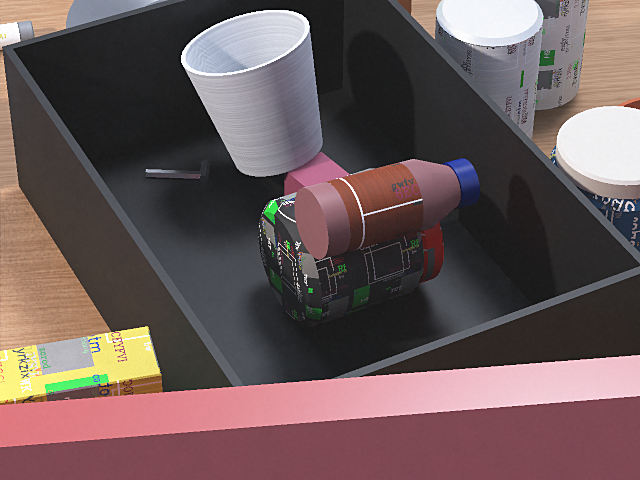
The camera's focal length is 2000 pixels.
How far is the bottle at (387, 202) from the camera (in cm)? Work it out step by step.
Real span ≈ 11.7 cm
Edge pixels: (297, 227), (477, 178)
Span in the image = √((477 - 297)² + (227 - 178)²) = 187 px
Distance from the camera = focal length × real span / span in the image = 2000 × 11.7 / 187 = 125.1 cm
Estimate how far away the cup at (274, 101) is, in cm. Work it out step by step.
Real span ≈ 11.4 cm
Edge pixels: (233, 18), (305, 162)
Span in the image = √((305 - 233)² + (162 - 18)²) = 161 px
Distance from the camera = focal length × real span / span in the image = 2000 × 11.4 / 161 = 141.6 cm
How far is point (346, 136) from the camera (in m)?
1.445
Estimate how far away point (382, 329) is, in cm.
129.3
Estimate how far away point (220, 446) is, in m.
0.690
